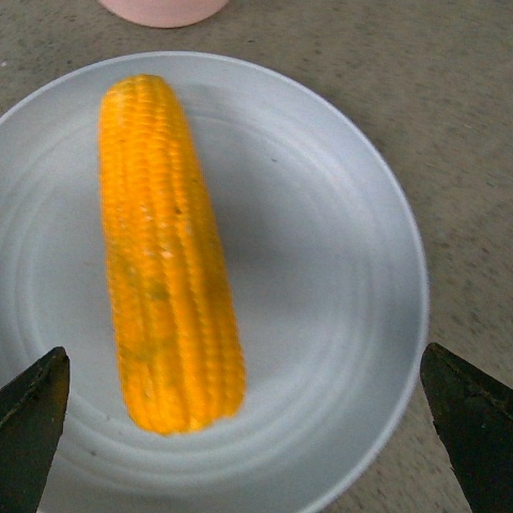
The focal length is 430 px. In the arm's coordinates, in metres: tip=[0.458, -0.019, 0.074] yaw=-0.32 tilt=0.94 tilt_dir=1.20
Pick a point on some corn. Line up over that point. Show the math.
Corn: at (167, 246)
Spot straight below the gripper: (216, 387)
Offset right in the picture ~ -0.020 m
Offset up in the picture ~ 0.051 m
Picture right, in the arm's axes = (cos(yaw), sin(yaw)) = (cos(-0.32), sin(-0.32)) = (0.949, -0.315)
Picture up, in the arm's axes = (-sin(yaw), cos(yaw)) = (0.315, 0.949)
Move = offset right * picture right + offset up * picture up = -0.020 * (0.949, -0.315) + 0.051 * (0.315, 0.949) = (-0.003, 0.055) m
Target = tip + move = (0.458, -0.019) + (-0.003, 0.055) = (0.455, 0.036) m
Length of the move = sqrt((-0.003)**2 + 0.055**2) = 0.055 m
Lined up to begin with (within 0.02 m)? 0.055 >= 0.02, so no
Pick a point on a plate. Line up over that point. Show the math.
Plate: at (326, 268)
Spot straight below the gripper: (216, 387)
Offset right in the picture ~ 0.056 m
Offset up in the picture ~ 0.062 m
Picture right, in the arm's axes = (cos(yaw), sin(yaw)) = (cos(-0.32), sin(-0.32)) = (0.949, -0.315)
Picture up, in the arm's axes = (-sin(yaw), cos(yaw)) = (0.315, 0.949)
Move = offset right * picture right + offset up * picture up = 0.056 * (0.949, -0.315) + 0.062 * (0.315, 0.949) = (0.073, 0.041) m
Target = tip + move = (0.458, -0.019) + (0.073, 0.041) = (0.531, 0.022) m
Length of the move = sqrt(0.073**2 + 0.041**2) = 0.084 m
Lined up to begin with (within 0.02 m)? 0.084 >= 0.02, so no
